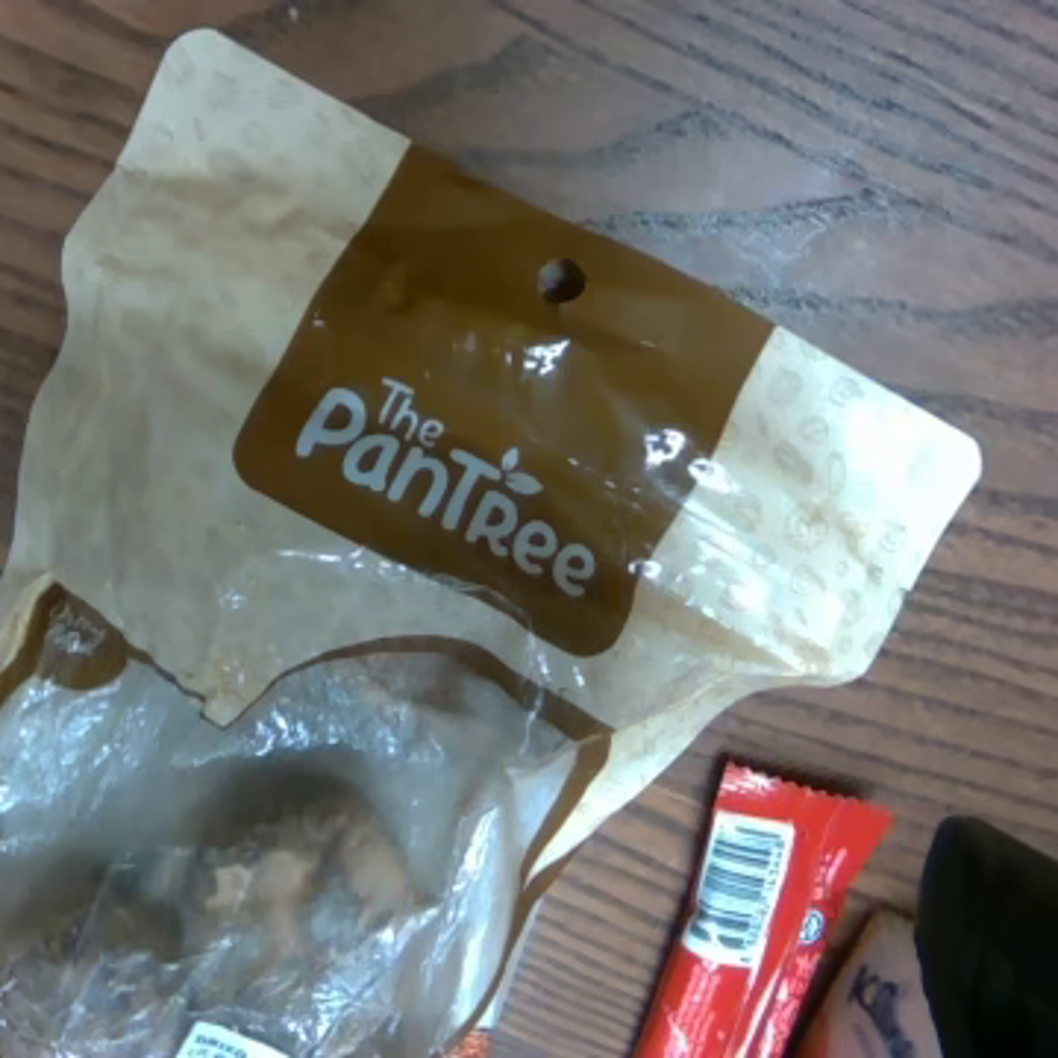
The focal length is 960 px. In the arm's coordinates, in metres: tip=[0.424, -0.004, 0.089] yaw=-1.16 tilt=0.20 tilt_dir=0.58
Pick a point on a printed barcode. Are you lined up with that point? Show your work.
Printed barcode: at (747, 847)
Where the gripper would land: (416, 631)
Gap right in the image ~ 0.066 m
Gap up in the image ~ -0.052 m
Image right, in the arm's axes = (cos(yaw), sin(yaw)) = (cos(-1.16), sin(-1.16)) = (0.399, -0.917)
Image up, in the arm's axes = (-sin(yaw), cos(yaw)) = (0.917, 0.399)
Move = gap right * image right + gap up * image up = 0.066 * (0.399, -0.917) + (-0.052) * (0.917, 0.399) = (-0.021, -0.081) m
Goal = tip + move = (0.424, -0.004) + (-0.021, -0.081) = (0.403, -0.085) m
Length of the move = sqrt((-0.021)**2 + (-0.081)**2) = 0.084 m
Lined up (within 0.02 m)? 0.084 >= 0.02, so no
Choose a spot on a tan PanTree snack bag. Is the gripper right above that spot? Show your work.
Tan PanTree snack bag: at (468, 509)
Where the gripper would land: (416, 631)
Gap right in the image ~ 0.008 m
Gap up in the image ~ 0.021 m
Image right, in the arm's axes = (cos(yaw), sin(yaw)) = (cos(-1.16), sin(-1.16)) = (0.399, -0.917)
Image up, in the arm's axes = (-sin(yaw), cos(yaw)) = (0.917, 0.399)
Move = gap right * image right + gap up * image up = 0.008 * (0.399, -0.917) + 0.021 * (0.917, 0.399) = (0.022, 0.001) m
Goal = tip + move = (0.424, -0.004) + (0.022, 0.001) = (0.446, -0.003) m
Length of the move = sqrt(0.022**2 + 0.001**2) = 0.022 m
Lined up (within 0.02 m)? 0.022 >= 0.02, so no
